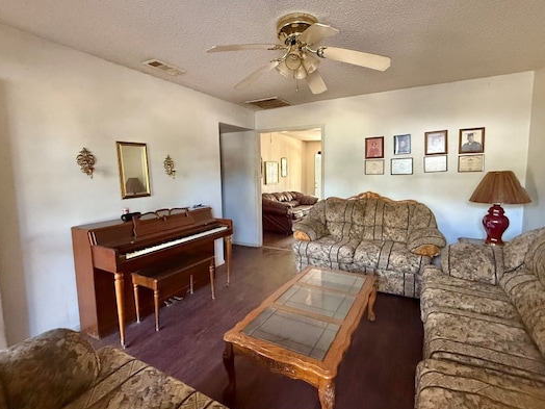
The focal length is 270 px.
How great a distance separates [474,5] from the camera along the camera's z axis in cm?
170

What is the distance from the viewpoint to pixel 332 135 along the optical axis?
413 cm

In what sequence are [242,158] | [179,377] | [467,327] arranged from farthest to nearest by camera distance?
[242,158] → [179,377] → [467,327]

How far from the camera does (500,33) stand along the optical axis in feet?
6.81

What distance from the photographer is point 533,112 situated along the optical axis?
293 cm

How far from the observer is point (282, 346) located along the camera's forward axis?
4.83ft

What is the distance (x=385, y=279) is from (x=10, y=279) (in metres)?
3.31

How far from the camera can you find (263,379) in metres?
1.82

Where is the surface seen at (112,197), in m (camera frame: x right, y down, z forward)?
(-1.55, -0.07, 2.66)

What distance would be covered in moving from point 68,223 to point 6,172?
560 millimetres

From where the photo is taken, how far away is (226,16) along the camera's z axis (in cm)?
183

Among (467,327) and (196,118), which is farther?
(196,118)

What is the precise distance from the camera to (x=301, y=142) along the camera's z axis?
29.3ft

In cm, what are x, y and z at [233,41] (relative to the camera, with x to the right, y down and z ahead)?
(-32, -134, 219)

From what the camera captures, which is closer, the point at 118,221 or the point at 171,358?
the point at 171,358

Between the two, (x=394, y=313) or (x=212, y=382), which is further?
(x=394, y=313)

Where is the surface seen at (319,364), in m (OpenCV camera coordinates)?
(0.23, 0.77, 1.31)

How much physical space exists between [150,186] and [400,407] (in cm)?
290

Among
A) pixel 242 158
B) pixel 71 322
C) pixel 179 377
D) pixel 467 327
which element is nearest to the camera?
pixel 467 327

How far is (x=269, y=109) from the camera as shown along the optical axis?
15.2 feet

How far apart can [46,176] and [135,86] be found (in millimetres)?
1219

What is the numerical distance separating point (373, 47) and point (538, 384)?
8.05 feet

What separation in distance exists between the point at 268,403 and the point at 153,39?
2717mm
